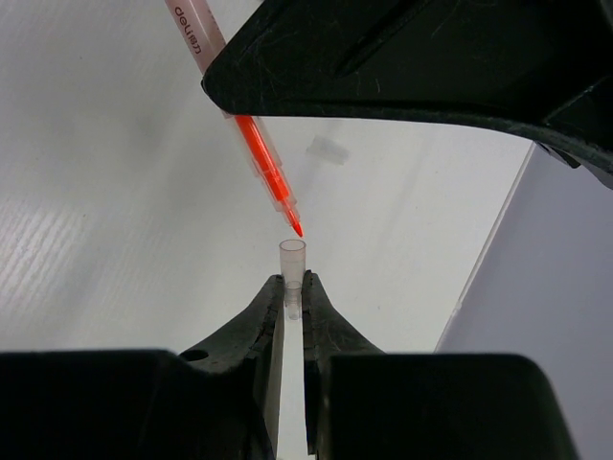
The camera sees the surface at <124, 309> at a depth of 10.8in.
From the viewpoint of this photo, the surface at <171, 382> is 1.3in away.
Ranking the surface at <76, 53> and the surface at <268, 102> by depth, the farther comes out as the surface at <76, 53>.
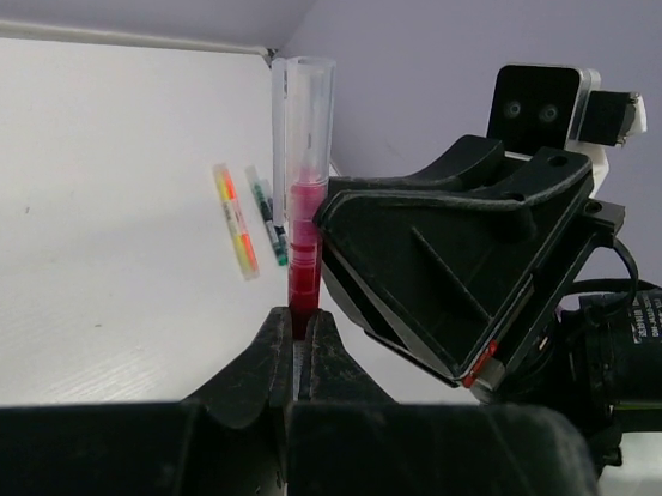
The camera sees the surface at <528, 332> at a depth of 7.0in.
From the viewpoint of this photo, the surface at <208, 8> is 25.2in away.
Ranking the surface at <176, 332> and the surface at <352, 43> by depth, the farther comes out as the surface at <352, 43>.
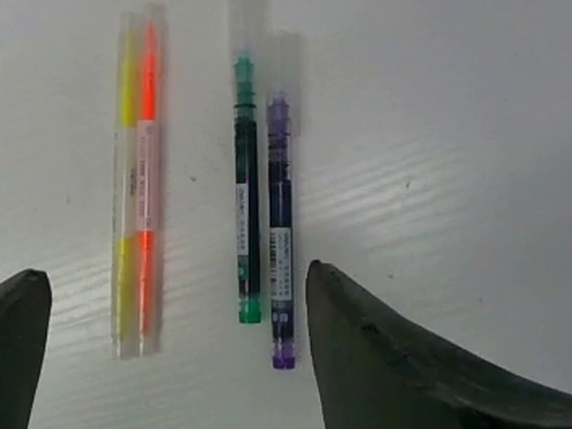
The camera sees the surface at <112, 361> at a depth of 10.8in.
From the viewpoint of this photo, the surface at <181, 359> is 10.7in away.
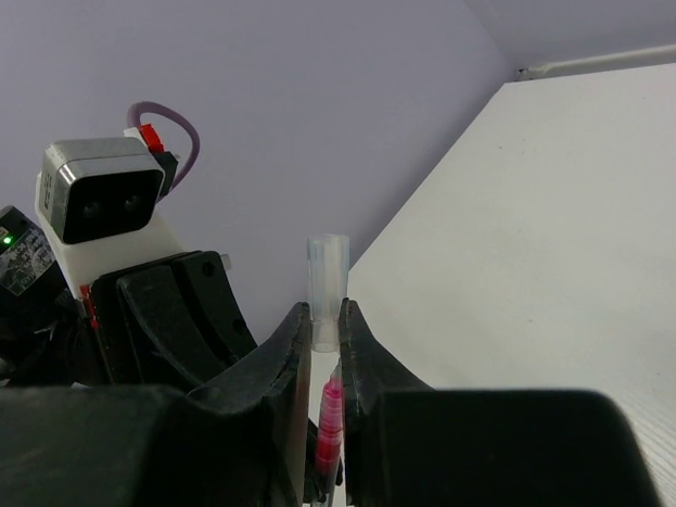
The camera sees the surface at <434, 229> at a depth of 24.3in.
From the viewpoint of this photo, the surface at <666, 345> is 11.6in away.
